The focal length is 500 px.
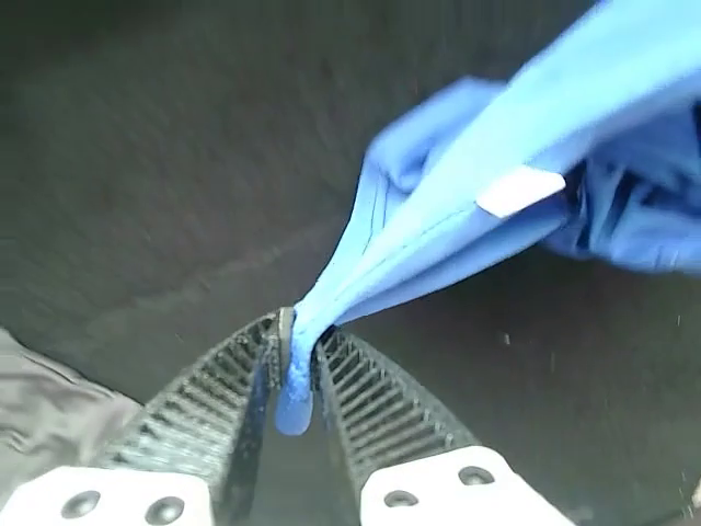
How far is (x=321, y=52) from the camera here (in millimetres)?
265

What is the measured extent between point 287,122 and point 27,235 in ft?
0.55

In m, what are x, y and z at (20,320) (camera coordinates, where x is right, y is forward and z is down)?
(-0.190, 0.299, 0.038)

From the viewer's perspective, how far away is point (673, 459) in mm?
272

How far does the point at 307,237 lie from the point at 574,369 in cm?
16.2

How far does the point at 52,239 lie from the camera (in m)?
0.29

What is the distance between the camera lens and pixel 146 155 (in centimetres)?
28.1

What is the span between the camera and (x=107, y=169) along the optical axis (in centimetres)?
28.4

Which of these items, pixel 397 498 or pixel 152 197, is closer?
pixel 397 498

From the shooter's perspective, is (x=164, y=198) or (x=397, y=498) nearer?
(x=397, y=498)

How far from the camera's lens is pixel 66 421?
29.9 centimetres

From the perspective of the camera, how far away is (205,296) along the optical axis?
0.29 metres

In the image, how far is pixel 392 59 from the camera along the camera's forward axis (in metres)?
0.26

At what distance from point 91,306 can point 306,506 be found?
0.580 ft

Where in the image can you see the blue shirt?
(460, 209)

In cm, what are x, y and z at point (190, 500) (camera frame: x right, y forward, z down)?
(-2.1, 7.0, 3.4)

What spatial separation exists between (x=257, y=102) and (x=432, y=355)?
0.556 ft
